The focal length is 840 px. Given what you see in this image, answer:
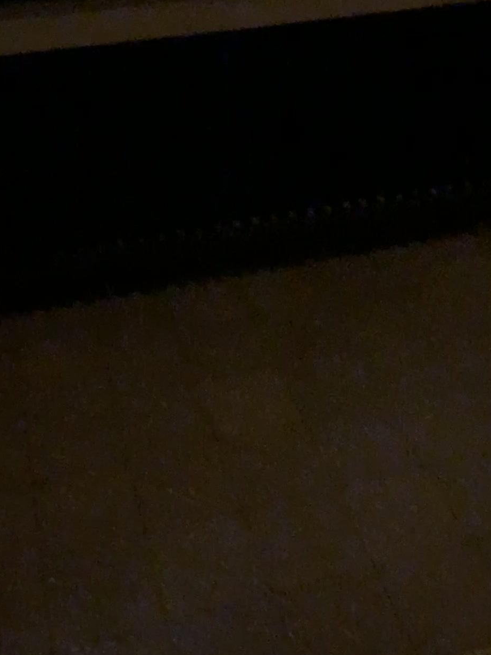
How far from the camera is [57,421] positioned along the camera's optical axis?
192 cm

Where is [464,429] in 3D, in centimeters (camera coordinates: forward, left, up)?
(188, -49, -23)

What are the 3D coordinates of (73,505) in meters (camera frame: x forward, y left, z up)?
(1.73, 0.35, -0.36)

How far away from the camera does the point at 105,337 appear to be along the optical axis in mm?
2161

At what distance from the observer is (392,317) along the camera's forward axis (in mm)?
2210

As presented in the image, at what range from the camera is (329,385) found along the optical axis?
2005mm

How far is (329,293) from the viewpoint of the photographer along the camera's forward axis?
230 centimetres

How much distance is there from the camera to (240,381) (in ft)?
6.64

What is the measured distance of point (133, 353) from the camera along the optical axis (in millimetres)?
2107

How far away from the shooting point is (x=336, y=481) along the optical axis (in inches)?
69.9

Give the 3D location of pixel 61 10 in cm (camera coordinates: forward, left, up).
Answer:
(158, 35, 60)

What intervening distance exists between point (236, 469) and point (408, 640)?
19.7 inches

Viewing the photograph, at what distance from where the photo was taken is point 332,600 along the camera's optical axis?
5.10ft
